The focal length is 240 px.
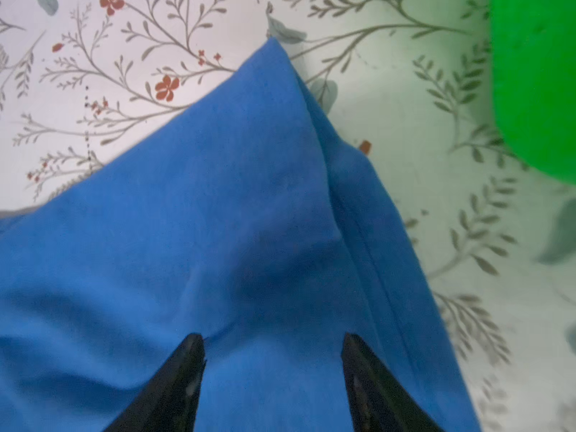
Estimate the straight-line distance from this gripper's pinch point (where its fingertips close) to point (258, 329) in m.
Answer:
0.021

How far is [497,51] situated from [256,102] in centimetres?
10.0

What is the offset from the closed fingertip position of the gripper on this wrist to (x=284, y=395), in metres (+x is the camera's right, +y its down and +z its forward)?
(0.005, 0.028, 0.016)

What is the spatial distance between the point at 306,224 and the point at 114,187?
11.0 cm

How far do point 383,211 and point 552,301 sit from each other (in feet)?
0.234

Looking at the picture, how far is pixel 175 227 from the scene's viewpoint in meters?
0.126

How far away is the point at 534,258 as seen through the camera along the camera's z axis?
0.349 feet

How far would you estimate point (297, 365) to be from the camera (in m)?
0.111

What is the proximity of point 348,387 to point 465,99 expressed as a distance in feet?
0.413

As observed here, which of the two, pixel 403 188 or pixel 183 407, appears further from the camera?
pixel 403 188

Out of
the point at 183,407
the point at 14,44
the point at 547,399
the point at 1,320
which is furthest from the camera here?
the point at 14,44

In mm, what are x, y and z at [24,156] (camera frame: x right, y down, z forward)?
(-176, -37, 150)

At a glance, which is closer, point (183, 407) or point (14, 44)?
point (183, 407)

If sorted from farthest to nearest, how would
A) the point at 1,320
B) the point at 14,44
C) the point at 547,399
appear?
the point at 14,44 > the point at 1,320 > the point at 547,399

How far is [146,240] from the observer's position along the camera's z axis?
0.127 m

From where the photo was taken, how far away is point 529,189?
4.27 inches

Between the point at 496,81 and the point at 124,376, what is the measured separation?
0.680 feet

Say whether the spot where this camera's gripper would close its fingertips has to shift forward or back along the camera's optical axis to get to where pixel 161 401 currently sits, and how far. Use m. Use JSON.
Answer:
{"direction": "back", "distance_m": 0.034}

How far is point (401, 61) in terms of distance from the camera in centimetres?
12.0

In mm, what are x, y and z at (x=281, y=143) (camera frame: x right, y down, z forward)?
(-4, -34, 121)

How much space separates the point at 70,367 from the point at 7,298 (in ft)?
0.173

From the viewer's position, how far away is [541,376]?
0.103 m

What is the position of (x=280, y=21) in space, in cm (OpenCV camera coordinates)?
(-0.4, -10.0, 13.1)

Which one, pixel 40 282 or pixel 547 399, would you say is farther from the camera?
pixel 40 282

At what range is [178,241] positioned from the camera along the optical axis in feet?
0.408

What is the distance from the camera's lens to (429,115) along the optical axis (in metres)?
0.116

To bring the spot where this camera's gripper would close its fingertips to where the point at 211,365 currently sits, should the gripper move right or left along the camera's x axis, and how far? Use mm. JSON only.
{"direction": "left", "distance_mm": 30}
